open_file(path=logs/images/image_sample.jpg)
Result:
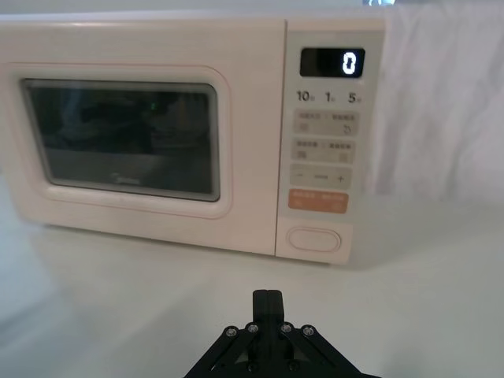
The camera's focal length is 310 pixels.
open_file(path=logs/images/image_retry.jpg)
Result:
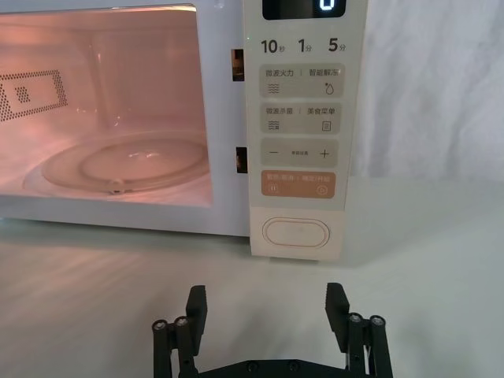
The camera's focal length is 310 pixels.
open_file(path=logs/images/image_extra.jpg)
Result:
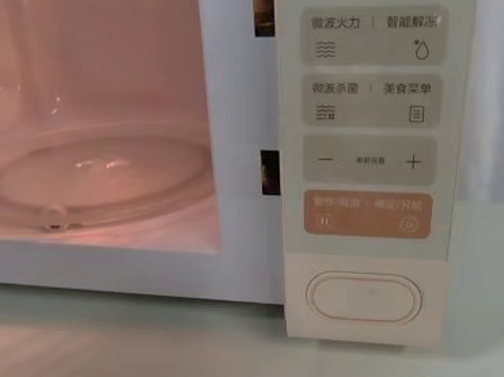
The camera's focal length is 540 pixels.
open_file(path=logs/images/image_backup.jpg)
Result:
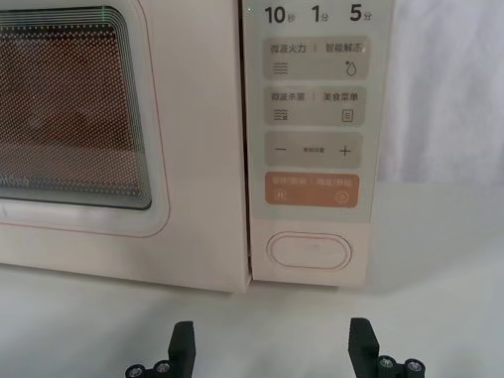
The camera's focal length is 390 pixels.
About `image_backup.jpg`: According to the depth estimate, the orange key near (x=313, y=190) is 248 mm from the camera.
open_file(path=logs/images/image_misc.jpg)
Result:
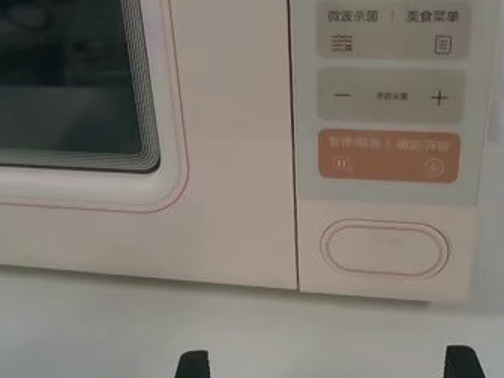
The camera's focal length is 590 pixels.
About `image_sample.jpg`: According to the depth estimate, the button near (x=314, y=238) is 329 mm from the camera.
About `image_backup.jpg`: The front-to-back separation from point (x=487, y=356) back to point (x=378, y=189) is 227 mm.
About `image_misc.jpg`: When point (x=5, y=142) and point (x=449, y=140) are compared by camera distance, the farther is point (x=5, y=142).
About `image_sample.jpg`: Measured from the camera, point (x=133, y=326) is 278 mm away.
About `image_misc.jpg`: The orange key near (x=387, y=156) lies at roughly 245 mm from the camera.
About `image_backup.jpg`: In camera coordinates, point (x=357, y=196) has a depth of 245 mm.
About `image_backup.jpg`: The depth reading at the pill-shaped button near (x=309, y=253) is 268 mm.
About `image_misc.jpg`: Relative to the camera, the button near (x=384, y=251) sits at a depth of 266 mm.
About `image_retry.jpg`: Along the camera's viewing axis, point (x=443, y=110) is 495 mm out.
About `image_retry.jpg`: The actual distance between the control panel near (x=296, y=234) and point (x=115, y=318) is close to 161 mm.
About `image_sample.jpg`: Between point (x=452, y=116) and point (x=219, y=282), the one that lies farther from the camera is point (x=452, y=116).
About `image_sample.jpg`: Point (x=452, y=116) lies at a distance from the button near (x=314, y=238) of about 398 mm.
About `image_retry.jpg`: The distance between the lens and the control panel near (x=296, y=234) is 270 mm.
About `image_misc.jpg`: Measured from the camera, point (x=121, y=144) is 280 mm away.
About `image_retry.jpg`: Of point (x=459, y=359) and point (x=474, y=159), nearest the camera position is point (x=459, y=359).
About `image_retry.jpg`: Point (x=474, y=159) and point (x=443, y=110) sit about 103 mm from each other.
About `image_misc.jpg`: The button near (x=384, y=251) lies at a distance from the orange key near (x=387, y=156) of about 47 mm.
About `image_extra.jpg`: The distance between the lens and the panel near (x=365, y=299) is 263 mm.
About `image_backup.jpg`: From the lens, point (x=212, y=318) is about 269 mm away.
